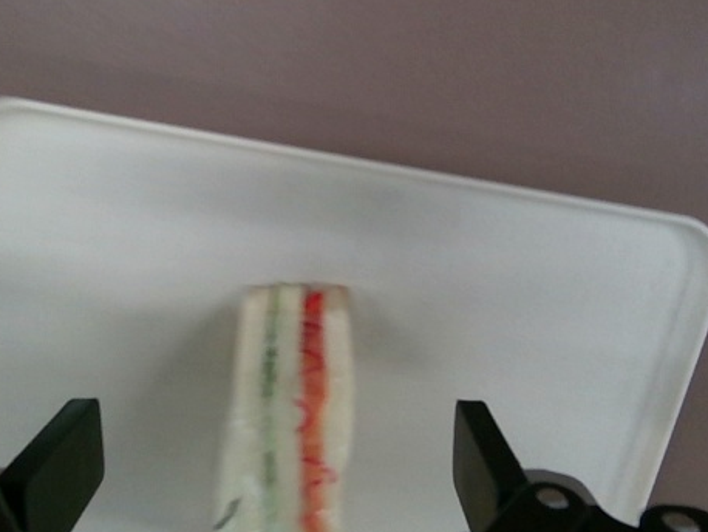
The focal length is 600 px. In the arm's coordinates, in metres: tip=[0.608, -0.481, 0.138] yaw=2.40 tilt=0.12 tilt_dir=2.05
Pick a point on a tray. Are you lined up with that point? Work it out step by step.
Tray: pixel (74, 238)
Going straight down, the gripper lands at: (271, 273)
Error right in the image ≈ -0.089 m
Error up in the image ≈ 0.020 m
Image right, in the arm's axes = (cos(yaw), sin(yaw)) = (cos(2.40), sin(2.40)) = (-0.737, 0.675)
Image up, in the arm's axes = (-sin(yaw), cos(yaw)) = (-0.675, -0.737)
Move = error right × image right + error up × image up = -0.089 × (-0.737, 0.675) + 0.020 × (-0.675, -0.737) = (0.052, -0.075) m
Goal = tip + move = (0.608, -0.481) + (0.052, -0.075) = (0.660, -0.556) m
Distance to move = √(0.052² + (-0.075)²) = 0.091 m
Lined up (within 0.02 m)? 0.091 ≥ 0.02, so no
